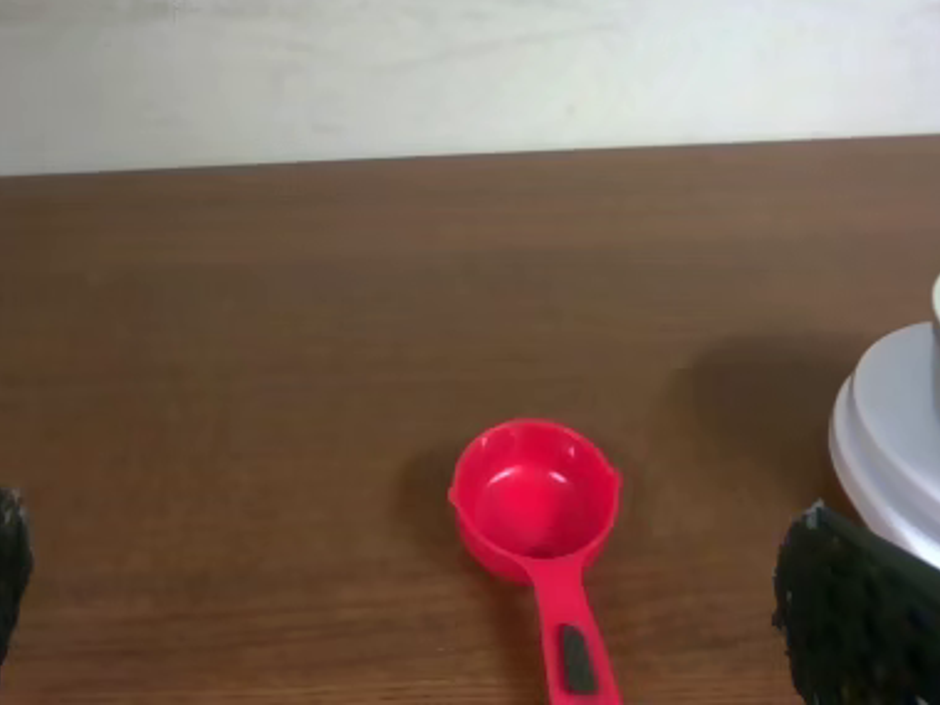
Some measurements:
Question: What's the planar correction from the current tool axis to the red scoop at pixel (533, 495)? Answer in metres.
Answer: Right: 0.046 m, down: 0.149 m

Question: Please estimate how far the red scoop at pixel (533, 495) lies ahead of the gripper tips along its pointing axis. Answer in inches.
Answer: About 6.8 in

